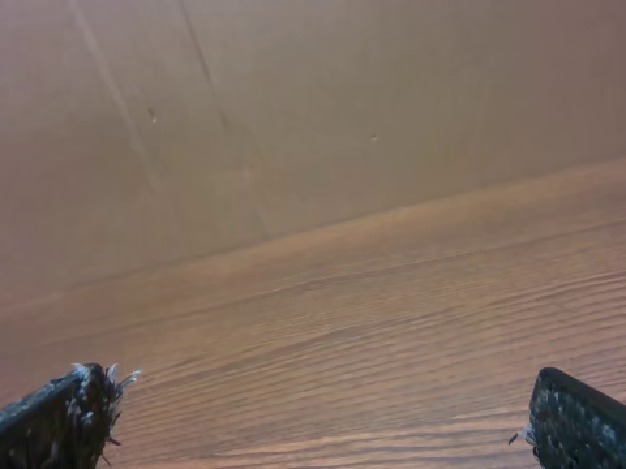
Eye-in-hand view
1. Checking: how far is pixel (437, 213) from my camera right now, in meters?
0.57 m
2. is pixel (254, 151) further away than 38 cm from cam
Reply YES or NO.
YES
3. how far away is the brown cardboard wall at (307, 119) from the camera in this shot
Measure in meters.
0.59 m
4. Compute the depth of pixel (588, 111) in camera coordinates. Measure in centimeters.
55 cm
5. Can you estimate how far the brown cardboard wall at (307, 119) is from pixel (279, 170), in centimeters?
8 cm
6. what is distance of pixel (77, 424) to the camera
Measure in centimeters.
8 cm
